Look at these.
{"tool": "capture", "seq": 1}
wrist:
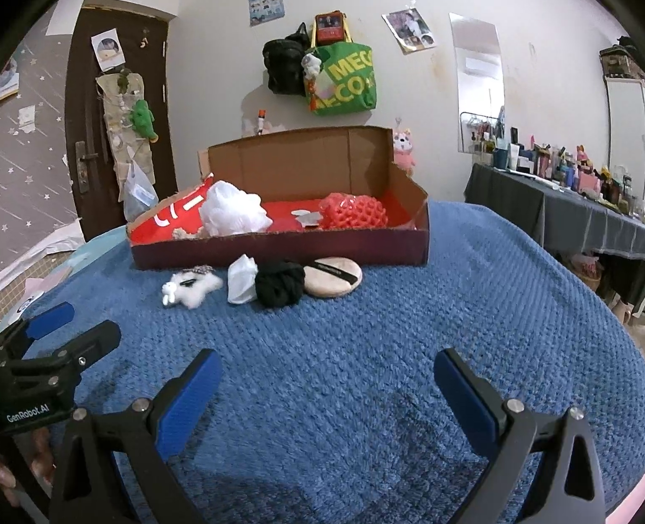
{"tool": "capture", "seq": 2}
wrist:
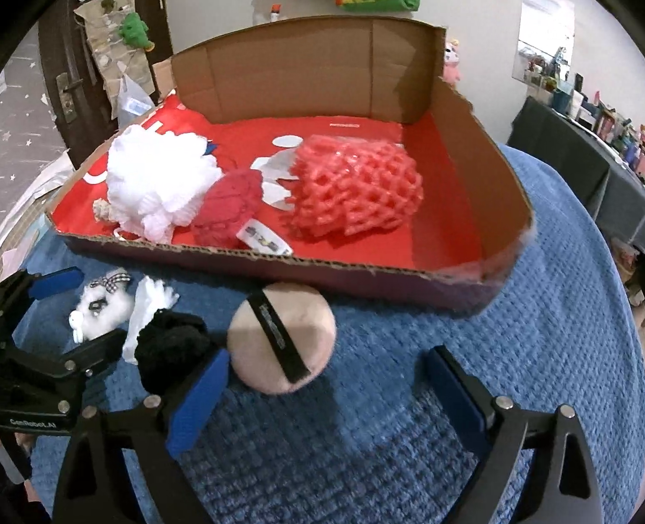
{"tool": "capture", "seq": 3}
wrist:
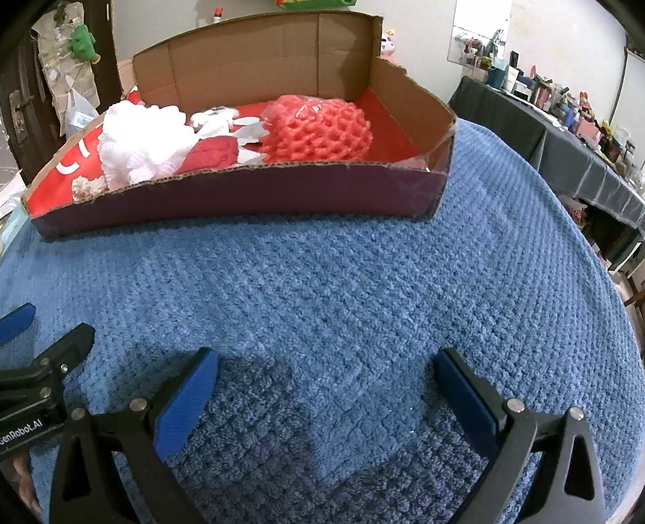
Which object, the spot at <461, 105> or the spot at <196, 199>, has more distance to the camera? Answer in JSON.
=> {"result": "spot at <461, 105>"}
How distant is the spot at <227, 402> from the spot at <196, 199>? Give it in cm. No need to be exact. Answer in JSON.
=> {"result_cm": 11}
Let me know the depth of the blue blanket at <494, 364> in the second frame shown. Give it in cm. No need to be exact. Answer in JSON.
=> {"result_cm": 10}
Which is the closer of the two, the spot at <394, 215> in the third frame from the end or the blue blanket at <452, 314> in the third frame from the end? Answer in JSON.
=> {"result": "blue blanket at <452, 314> in the third frame from the end"}
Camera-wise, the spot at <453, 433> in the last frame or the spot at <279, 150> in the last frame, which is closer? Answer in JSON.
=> {"result": "spot at <453, 433> in the last frame"}
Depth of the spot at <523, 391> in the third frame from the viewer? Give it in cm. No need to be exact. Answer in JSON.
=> {"result_cm": 8}
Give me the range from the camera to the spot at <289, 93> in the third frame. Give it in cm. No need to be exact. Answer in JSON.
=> {"result_cm": 30}
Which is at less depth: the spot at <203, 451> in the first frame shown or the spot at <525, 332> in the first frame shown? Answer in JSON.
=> {"result": "spot at <203, 451> in the first frame shown"}
